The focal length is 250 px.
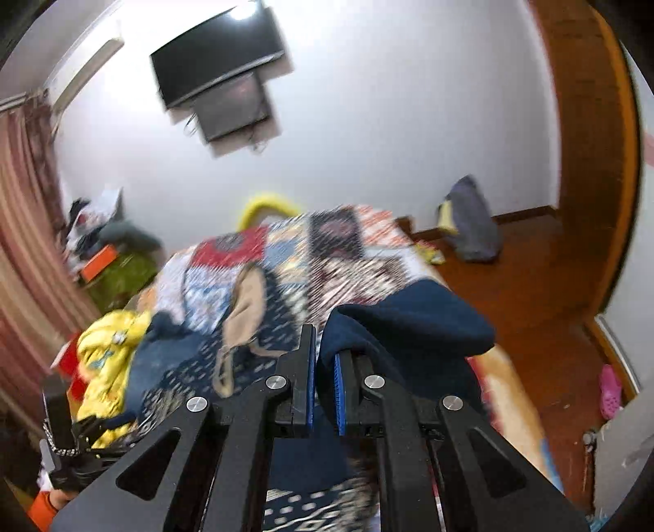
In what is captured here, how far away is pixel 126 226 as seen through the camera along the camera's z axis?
1.307 metres

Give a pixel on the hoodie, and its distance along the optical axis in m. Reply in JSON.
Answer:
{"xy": [158, 355], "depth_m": 0.510}

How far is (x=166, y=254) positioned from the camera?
1.633 metres

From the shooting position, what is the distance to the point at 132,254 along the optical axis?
4.689 ft

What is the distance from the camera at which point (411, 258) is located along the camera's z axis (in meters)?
0.603

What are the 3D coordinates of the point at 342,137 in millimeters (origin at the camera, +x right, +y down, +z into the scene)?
(127, -707, 1209)

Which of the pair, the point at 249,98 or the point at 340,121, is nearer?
the point at 249,98

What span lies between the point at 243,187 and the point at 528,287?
1.647m

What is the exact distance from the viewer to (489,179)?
1.267 metres

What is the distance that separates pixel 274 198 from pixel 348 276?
3.261 feet

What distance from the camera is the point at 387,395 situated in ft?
0.234

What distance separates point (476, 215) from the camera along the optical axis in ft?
3.792

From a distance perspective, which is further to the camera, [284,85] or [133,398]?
[284,85]

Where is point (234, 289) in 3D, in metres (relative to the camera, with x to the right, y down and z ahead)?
(-0.208, 0.046, 0.596)

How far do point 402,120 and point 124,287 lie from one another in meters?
1.966

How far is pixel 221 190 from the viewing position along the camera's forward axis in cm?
138.2

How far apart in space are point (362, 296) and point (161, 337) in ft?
1.667
